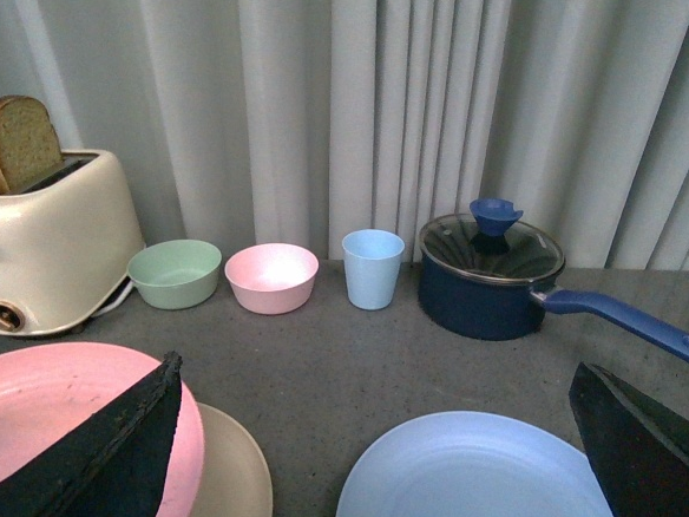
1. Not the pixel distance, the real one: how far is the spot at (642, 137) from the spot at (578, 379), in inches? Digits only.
23.1
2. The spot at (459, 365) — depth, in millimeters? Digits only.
500
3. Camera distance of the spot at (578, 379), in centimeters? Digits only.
9.9
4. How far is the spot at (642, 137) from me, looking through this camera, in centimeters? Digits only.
56.9
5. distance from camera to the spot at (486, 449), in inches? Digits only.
15.5
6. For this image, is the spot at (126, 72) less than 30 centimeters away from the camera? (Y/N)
N.
